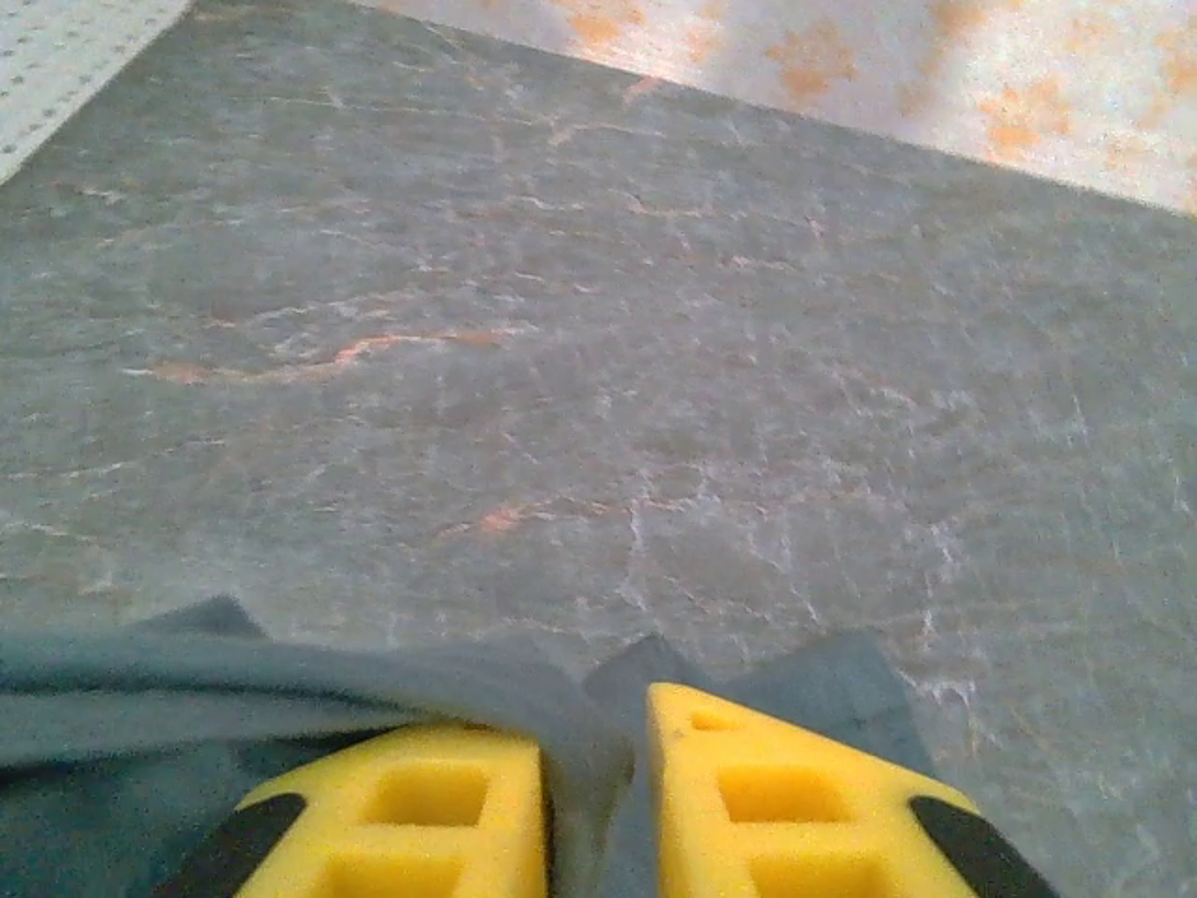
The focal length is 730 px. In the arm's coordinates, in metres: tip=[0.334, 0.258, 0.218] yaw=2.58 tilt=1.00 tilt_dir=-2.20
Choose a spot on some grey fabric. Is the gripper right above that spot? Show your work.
Grey fabric: at (139, 730)
Going straight down, the gripper lands at: (550, 823)
Offset right in the image: about -0.050 m
Offset up in the image: about -0.005 m (as if seen from straight overhead; perspective puts the point's pixel above the landing spot)
Image right, in the arm's axes = (cos(yaw), sin(yaw)) = (cos(2.58), sin(2.58)) = (-0.846, 0.533)
Image up, in the arm's axes = (-sin(yaw), cos(yaw)) = (-0.533, -0.846)
Move = offset right * image right + offset up * image up = -0.050 * (-0.846, 0.533) + (-0.005) * (-0.533, -0.846) = (0.045, -0.022) m
Goal = tip + move = (0.334, 0.258) + (0.045, -0.022) = (0.379, 0.236) m
Length of the move = sqrt(0.045^2 + (-0.022)^2) = 0.050 m
Lined up (within 0.02 m)? 0.050 >= 0.02, so no
